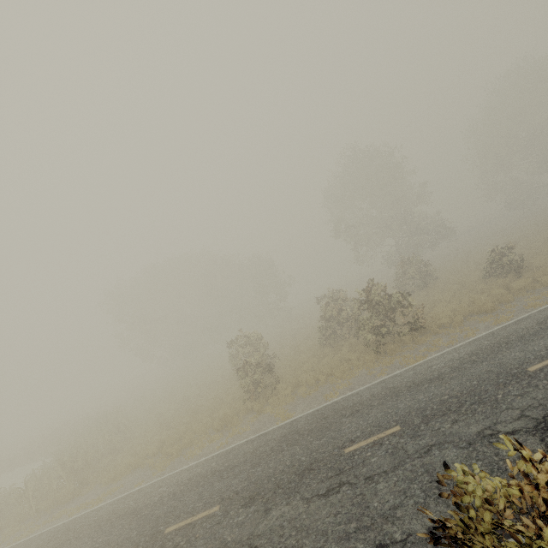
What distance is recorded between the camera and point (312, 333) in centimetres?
2639

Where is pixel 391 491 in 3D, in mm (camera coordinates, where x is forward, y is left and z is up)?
(6180, -2655, -4895)

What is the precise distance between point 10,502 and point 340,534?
70.9ft

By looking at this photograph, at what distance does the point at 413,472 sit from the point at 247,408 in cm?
1049

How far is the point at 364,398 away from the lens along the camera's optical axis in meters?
10.6

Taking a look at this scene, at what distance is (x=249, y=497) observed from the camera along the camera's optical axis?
7.95 meters

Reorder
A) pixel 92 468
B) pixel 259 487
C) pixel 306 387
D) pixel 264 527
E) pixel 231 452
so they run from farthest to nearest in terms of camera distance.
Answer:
pixel 92 468
pixel 306 387
pixel 231 452
pixel 259 487
pixel 264 527

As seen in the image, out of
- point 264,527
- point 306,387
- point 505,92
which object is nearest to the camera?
point 264,527

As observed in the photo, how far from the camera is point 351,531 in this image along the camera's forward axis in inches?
225

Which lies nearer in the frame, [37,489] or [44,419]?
[37,489]

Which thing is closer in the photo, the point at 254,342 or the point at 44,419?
the point at 254,342

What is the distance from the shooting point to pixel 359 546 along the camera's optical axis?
536 cm

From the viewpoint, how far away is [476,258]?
2661 cm

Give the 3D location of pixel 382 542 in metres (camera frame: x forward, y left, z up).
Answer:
(5.25, -2.08, -5.14)

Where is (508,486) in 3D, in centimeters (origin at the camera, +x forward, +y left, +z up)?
(321, -275, -250)

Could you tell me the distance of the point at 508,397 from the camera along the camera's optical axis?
730cm

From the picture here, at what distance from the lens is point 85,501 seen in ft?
43.5

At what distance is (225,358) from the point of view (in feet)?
113

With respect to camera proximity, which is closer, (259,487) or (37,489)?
(259,487)

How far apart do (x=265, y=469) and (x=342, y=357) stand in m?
8.94

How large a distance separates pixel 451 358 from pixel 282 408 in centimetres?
786
